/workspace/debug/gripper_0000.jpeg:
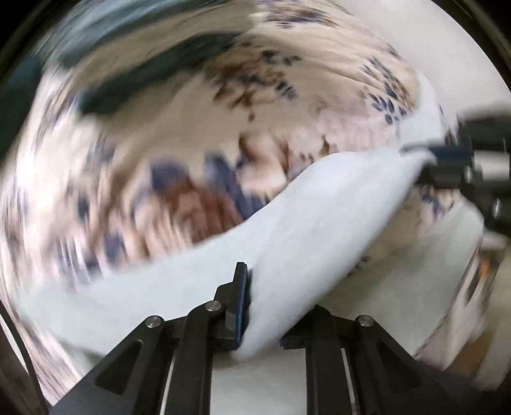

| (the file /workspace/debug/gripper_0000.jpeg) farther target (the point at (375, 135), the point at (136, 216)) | the point at (375, 135) |
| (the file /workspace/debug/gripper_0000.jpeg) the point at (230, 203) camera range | 27 cm |
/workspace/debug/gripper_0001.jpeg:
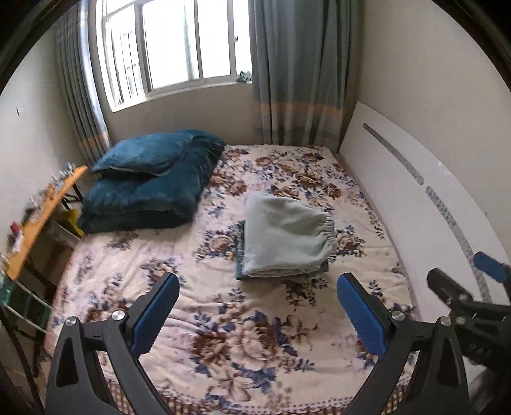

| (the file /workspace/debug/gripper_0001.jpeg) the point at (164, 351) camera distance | 51 cm |
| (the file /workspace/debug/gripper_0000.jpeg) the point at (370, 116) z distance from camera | 30 cm |
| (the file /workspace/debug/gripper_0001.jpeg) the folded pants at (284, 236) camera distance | 59 cm |
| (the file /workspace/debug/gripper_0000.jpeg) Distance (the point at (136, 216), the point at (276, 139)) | 24 cm |
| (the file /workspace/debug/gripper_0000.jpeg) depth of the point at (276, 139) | 28 cm |
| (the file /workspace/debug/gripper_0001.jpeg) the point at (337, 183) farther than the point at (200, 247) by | 29 cm |
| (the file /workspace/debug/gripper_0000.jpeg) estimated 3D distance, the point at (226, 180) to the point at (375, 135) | 29 cm |
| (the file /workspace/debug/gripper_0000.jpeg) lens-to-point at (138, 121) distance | 26 cm |
